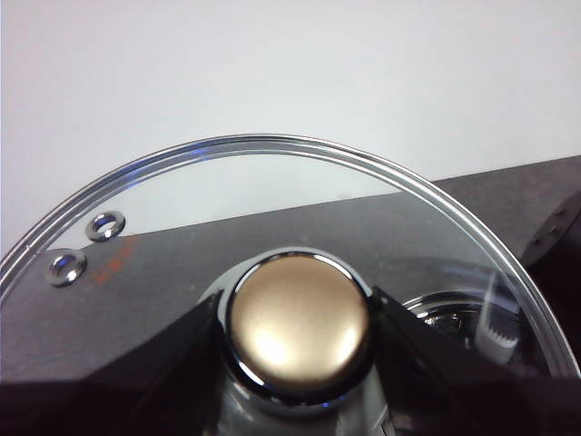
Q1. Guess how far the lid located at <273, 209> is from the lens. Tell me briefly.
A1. Looking through the camera, the lid located at <273, 209> is about 87.7 centimetres away.

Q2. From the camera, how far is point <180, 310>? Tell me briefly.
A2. Seen from the camera, point <180, 310> lies at a depth of 67.3 centimetres.

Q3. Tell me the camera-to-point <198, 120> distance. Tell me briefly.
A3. The camera sees point <198, 120> at a depth of 75.7 centimetres.

